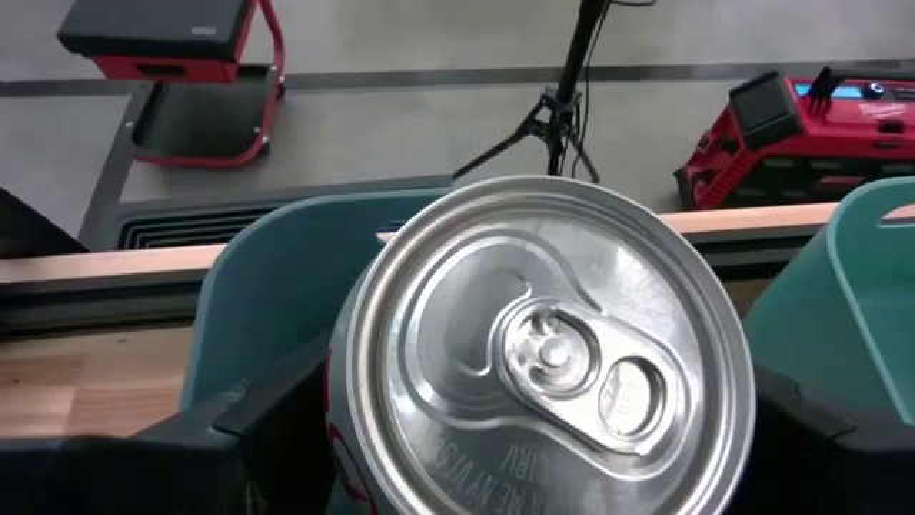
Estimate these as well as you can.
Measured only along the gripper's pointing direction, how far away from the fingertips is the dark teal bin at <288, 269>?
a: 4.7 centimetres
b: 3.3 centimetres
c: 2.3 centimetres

a

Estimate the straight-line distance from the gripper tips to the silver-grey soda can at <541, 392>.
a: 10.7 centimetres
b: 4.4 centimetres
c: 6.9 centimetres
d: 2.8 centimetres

b

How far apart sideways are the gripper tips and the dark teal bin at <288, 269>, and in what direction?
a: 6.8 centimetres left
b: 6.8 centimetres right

a

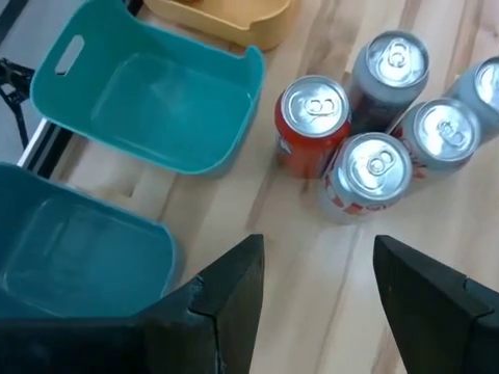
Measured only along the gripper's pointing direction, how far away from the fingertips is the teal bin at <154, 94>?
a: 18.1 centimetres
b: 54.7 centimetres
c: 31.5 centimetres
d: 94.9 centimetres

c

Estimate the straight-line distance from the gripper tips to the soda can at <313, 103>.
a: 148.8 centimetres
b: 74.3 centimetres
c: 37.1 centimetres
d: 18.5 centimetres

d

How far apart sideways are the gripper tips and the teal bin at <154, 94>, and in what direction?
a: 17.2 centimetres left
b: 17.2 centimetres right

a

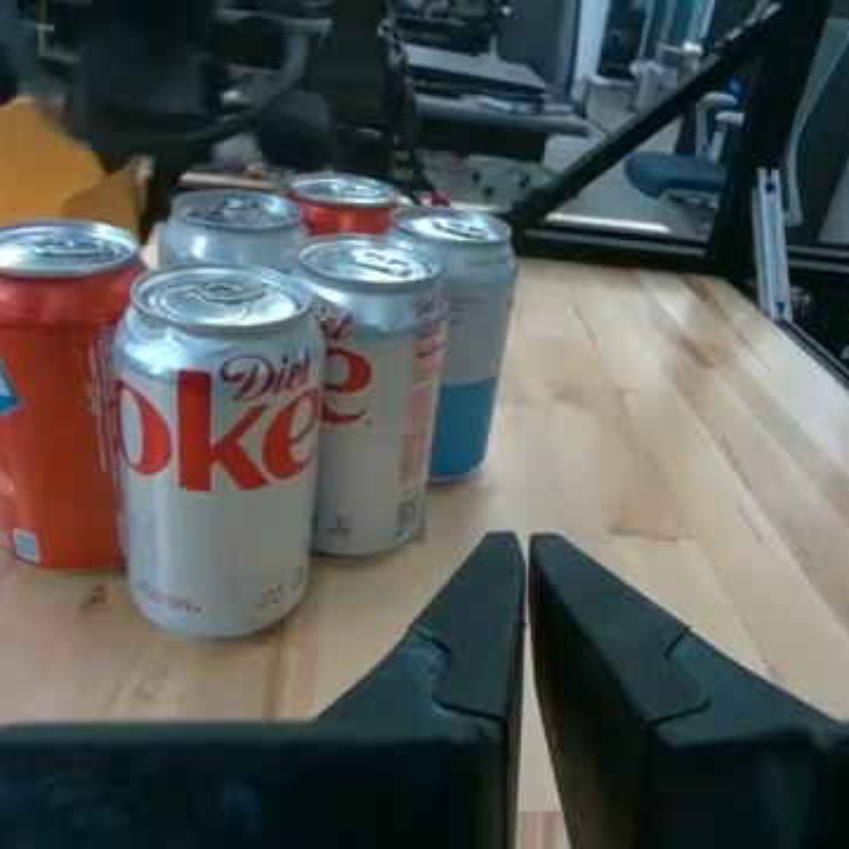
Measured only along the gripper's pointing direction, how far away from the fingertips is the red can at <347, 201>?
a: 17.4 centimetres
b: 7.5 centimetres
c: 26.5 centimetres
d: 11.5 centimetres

c

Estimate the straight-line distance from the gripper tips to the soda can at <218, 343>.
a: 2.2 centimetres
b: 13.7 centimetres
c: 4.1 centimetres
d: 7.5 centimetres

b

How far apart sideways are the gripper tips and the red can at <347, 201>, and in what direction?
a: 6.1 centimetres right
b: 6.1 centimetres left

b

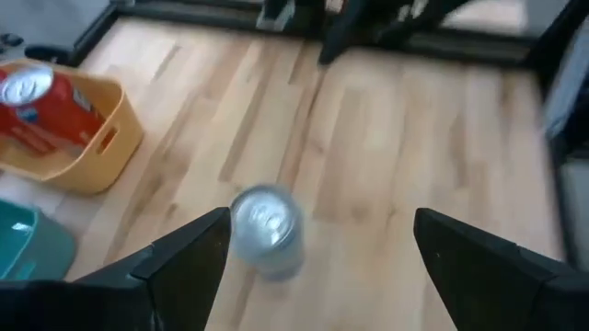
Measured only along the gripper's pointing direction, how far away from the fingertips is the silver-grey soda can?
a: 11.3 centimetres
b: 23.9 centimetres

a

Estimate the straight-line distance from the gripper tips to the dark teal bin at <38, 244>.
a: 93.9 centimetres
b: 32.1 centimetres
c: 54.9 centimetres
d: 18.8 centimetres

b

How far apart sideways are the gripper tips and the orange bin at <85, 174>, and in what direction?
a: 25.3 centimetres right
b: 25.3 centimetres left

b

